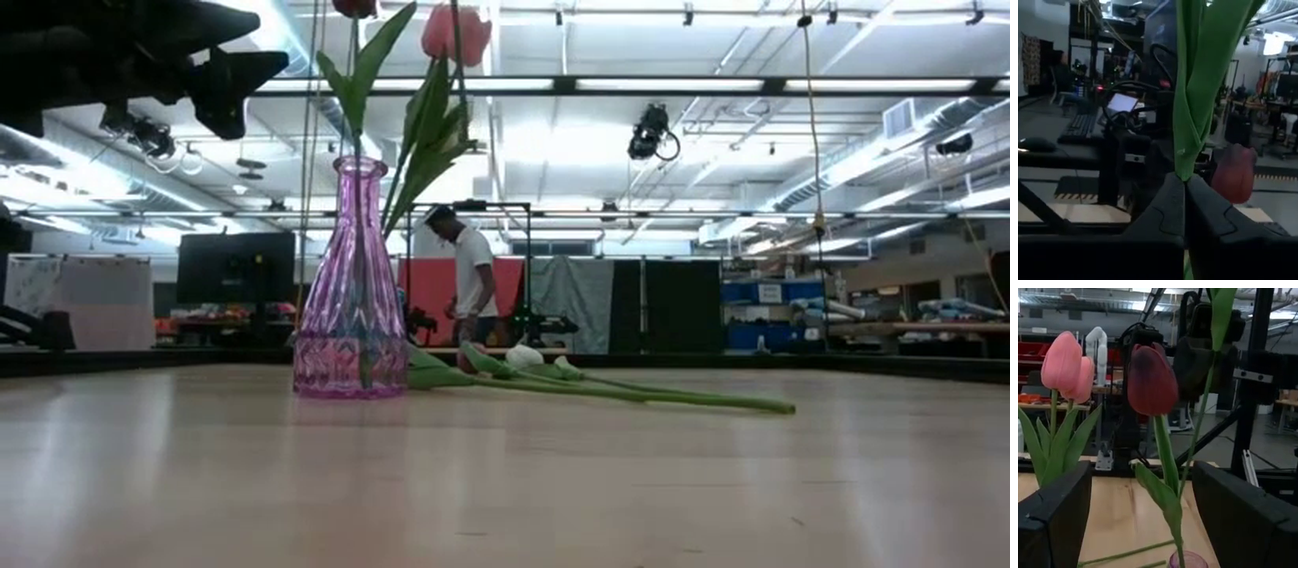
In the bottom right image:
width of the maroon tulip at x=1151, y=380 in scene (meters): 0.03
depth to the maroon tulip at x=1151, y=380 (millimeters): 151
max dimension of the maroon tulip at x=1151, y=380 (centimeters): 4
